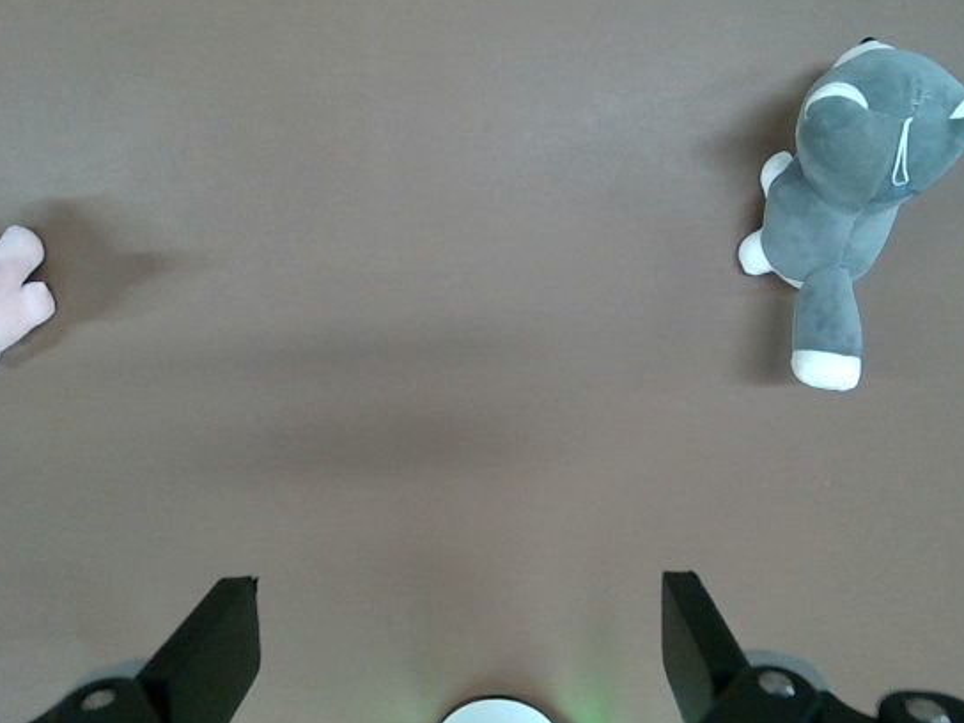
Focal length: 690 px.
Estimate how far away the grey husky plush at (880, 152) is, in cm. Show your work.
Real size: about 19.6 cm
Opposite edges: (797, 297), (933, 60)
Size in the image = sqrt((933 - 797)^2 + (297 - 60)^2) = 273 px
Depth = focal length * real size / size in the image = 690 * 19.6 / 273 = 49.5 cm
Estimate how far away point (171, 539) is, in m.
0.718
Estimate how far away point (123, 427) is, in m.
0.697
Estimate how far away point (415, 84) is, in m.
0.624
